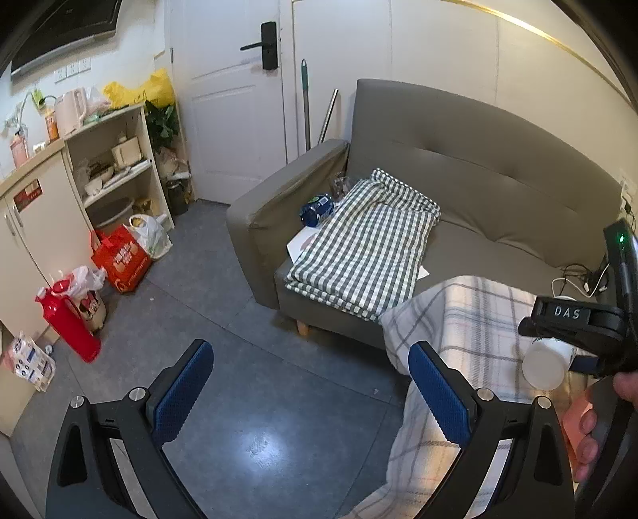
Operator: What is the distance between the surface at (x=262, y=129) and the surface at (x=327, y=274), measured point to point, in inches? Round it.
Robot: 36 in
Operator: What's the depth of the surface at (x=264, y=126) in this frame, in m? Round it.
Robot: 1.02 m
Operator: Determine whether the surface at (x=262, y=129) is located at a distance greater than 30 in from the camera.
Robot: yes
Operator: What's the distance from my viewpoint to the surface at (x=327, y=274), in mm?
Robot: 530 mm
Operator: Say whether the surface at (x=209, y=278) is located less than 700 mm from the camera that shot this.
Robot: no
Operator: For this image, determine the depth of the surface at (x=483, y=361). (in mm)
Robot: 180 mm
